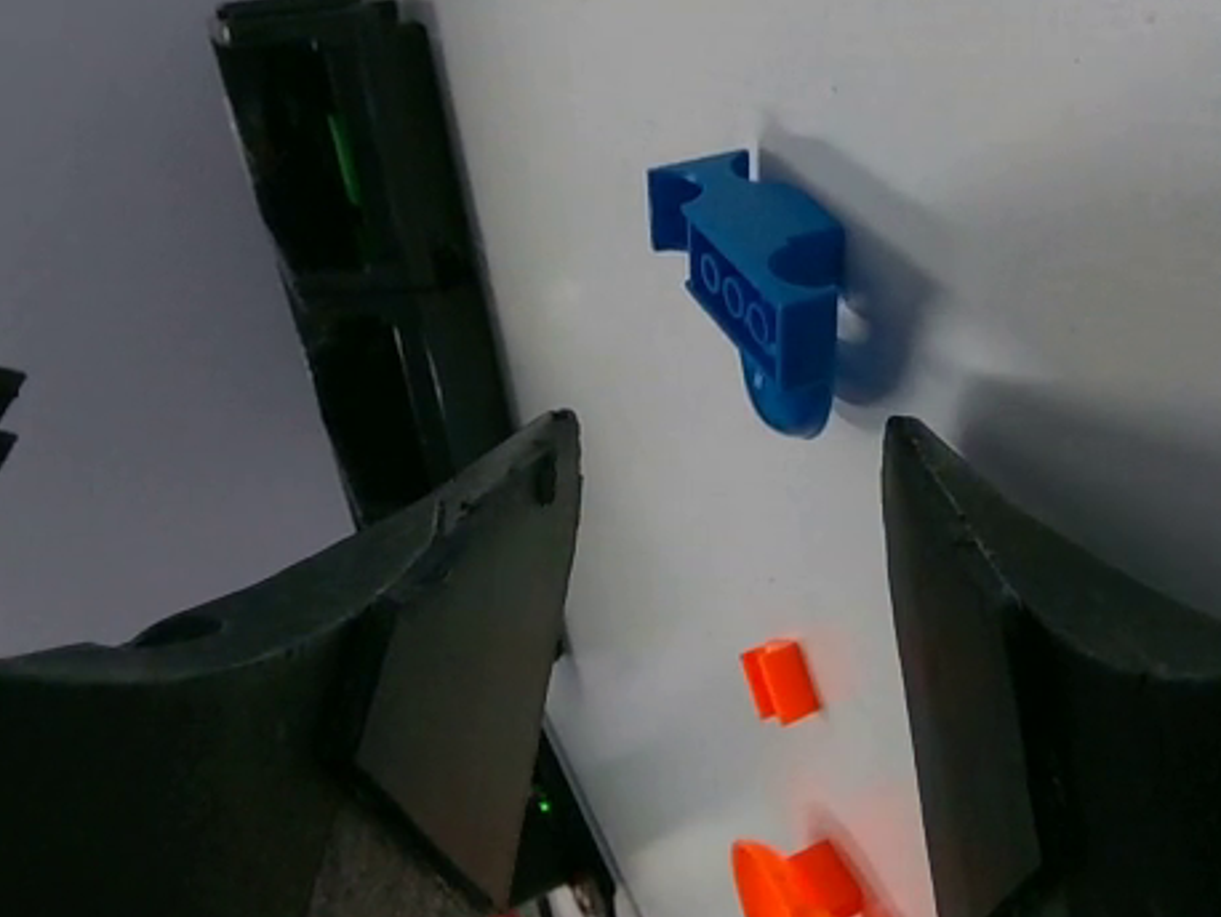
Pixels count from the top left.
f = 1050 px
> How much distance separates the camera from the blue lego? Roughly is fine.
approximately 15 centimetres
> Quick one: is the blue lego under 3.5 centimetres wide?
yes
